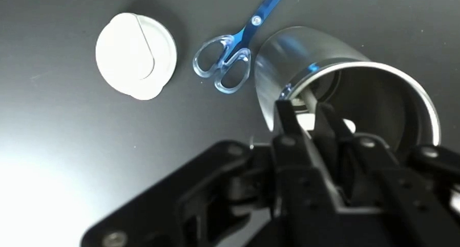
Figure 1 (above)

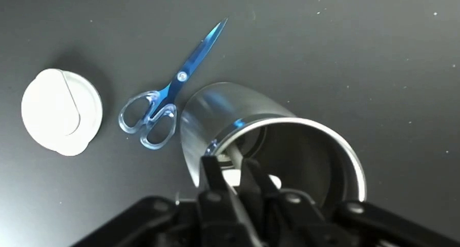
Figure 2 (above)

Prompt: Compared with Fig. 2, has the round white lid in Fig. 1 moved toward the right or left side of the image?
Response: Right

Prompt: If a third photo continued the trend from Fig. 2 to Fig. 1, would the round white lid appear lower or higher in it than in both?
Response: Higher

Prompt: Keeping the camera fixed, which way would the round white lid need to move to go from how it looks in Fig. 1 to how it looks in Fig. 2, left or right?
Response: Left

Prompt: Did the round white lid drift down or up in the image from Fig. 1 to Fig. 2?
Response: Down

